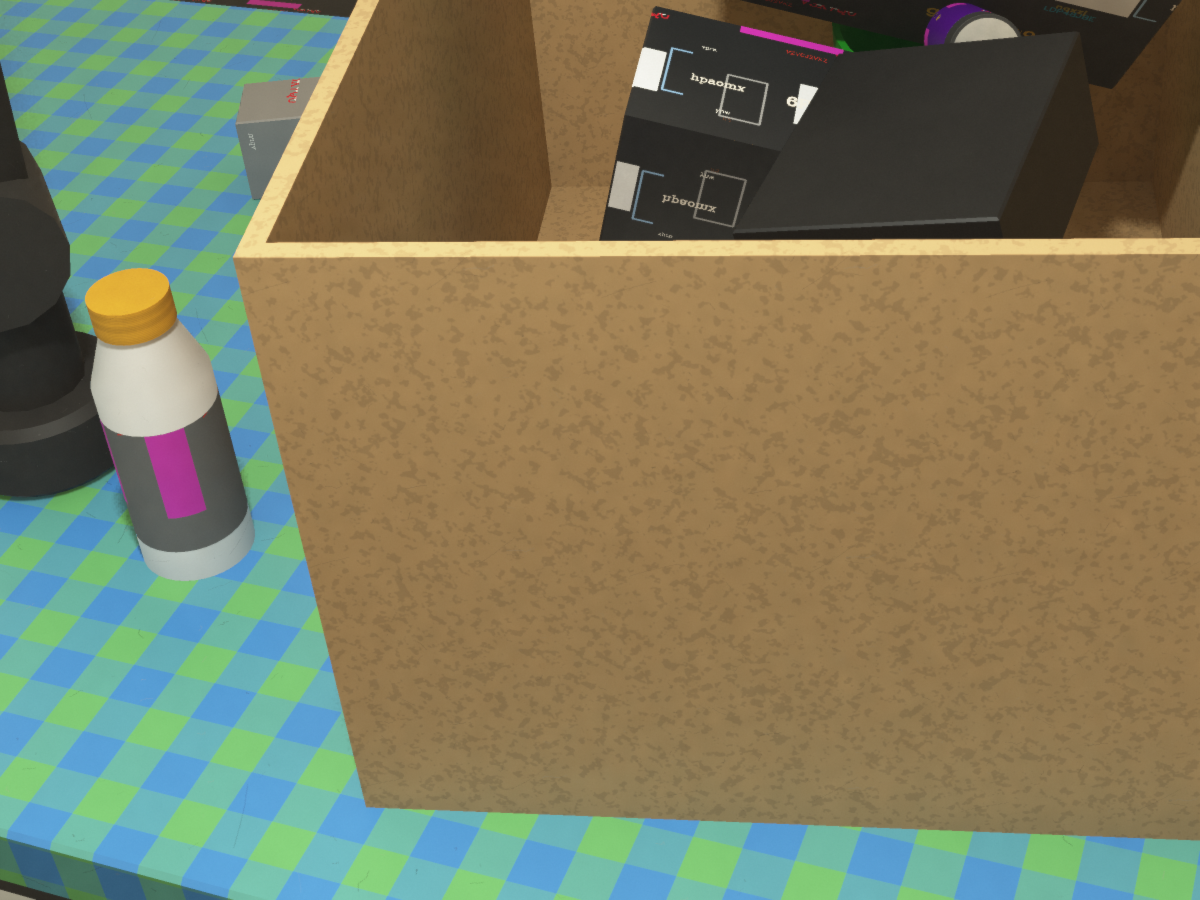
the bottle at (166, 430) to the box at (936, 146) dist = 12 in.
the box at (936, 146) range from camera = 23 in.
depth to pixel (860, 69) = 25 in.
